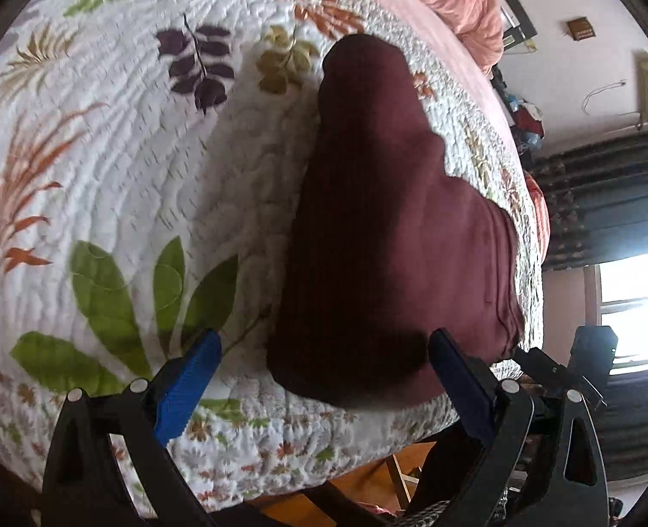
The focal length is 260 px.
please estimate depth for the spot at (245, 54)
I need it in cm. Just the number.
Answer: 13.8
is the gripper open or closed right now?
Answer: the gripper is open, with its fingers spread wide apart.
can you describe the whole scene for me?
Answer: a folded dark maroon piece of fabric is lying on a bed with a white quilt printed with colorful leaves. dark curtains hang by a bright window on the right, and there's some pink fabric at the far side of the bed. the view looks tilted, with a bit of wooden floor showing near the bottom.
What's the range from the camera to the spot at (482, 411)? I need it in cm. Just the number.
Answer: 6.1
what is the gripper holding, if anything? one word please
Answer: nothing
